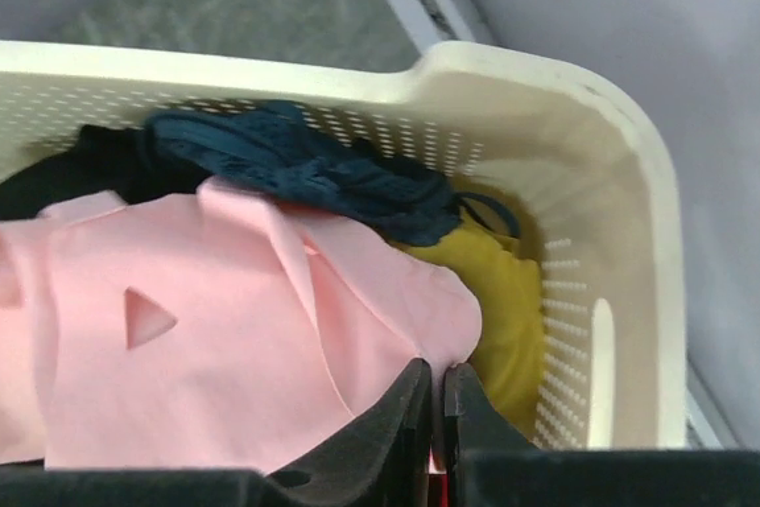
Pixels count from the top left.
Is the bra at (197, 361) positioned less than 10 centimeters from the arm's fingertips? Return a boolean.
true
